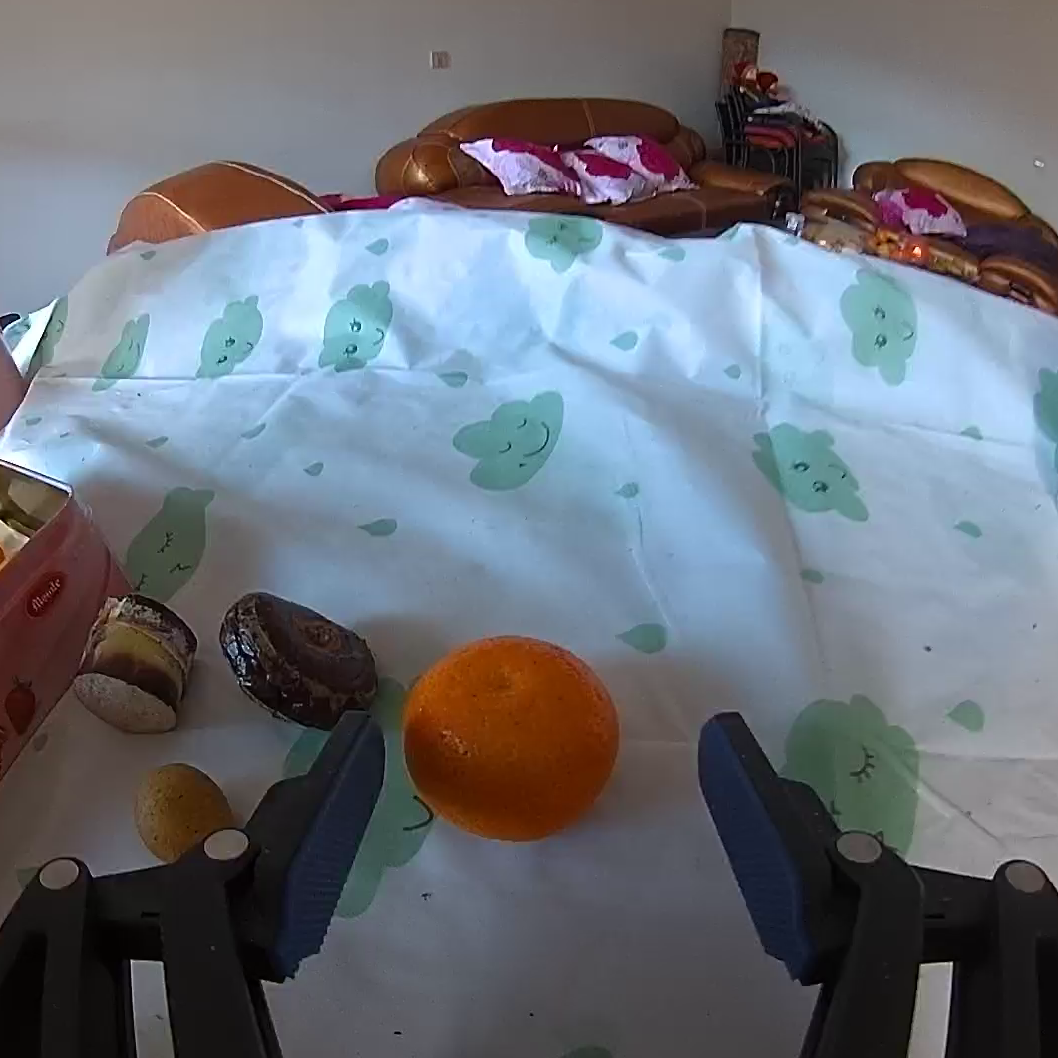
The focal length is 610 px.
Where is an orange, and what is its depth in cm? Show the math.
Position in the image: (511, 725)
Edge pixels: (404, 738), (618, 738)
Apparent size = 618 − 404 = 214 px
Physical size ≈ 4.4 cm
Distance from the camera = focal length × physical size / apparent size = 610 × 4.4 / 214 = 12.5 cm
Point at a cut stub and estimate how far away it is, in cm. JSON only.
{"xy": [140, 653], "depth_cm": 13.9}
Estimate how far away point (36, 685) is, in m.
0.147
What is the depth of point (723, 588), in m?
0.179
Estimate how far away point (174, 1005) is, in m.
0.043
